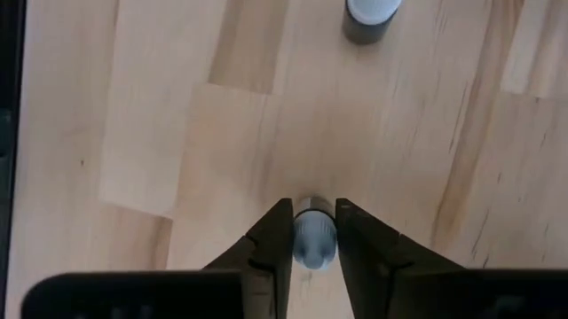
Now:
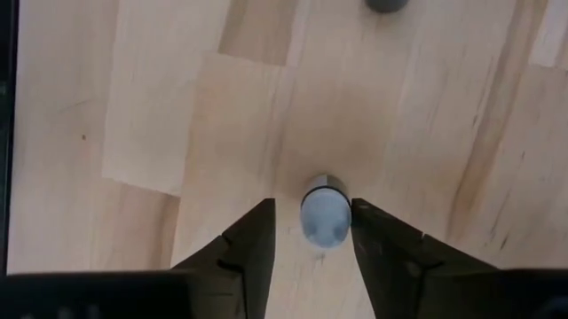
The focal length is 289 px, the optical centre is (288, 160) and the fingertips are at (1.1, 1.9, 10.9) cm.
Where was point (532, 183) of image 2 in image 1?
[509, 203]
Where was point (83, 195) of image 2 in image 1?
[81, 217]
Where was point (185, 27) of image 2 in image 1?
[176, 59]
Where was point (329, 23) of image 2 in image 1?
[312, 54]
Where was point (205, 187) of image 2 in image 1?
[197, 209]
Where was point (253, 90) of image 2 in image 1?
[241, 117]
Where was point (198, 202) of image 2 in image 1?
[190, 223]
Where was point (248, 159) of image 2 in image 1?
[238, 180]
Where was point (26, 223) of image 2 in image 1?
[26, 246]
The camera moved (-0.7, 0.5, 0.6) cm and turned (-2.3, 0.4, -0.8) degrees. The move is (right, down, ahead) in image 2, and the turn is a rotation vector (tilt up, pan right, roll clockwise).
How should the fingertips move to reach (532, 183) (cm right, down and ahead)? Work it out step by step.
In image 1: (509, 203)
Lens distortion: small
Without the rotation = (509, 203) rotated by (2.3, -0.4, 0.8) degrees = (504, 194)
Shift in x = 504 − 532 = -28 px
Pixels from centre = 504 − 288 = 216 px
Depth = (focal length × move right − pixels from centre × move ahead) / shift = (289 × (-0.7) − 216 × 0.6) / (-28) = (-202.3 − 129.6) / (-28) = -331.9 / (-28) = 11.9 cm
Right of the camera ≈ 10.2 cm
Down from the camera ≈ 1.0 cm
Offset = (right, down, depth) − fingertips = (10.2, 1.0, 11.9) − (1.1, 1.9, 10.9) = (9.1, -0.9, 1.0) cm
Would the fingertips close on that exact spot? no
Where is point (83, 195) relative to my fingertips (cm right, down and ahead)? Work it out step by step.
In image 1: (81, 217)
Lens distortion: small
Without the rotation = (81, 217) rotated by (2.3, -0.4, 0.8) degrees = (79, 202)
Shift in y = 202 − 195 = 7 px, too small to triangulate
Estimated depth ≈ 14.5 cm
Right of the camera = (x − centre x) × depth / focal length = (83 − 288) × 14.5 / 289 = -10.3 cm
Down from the camera = (y − centre y) × depth / focal length = (195 − 160) × 14.5 / 289 = 1.8 cm
Offset = (right, down, depth) − fingertips = (-10.3, 1.8, 14.5) − (1.1, 1.9, 10.9) = (-11.4, -0.1, 3.6) cm
Would the fingertips close on that exact spot? no
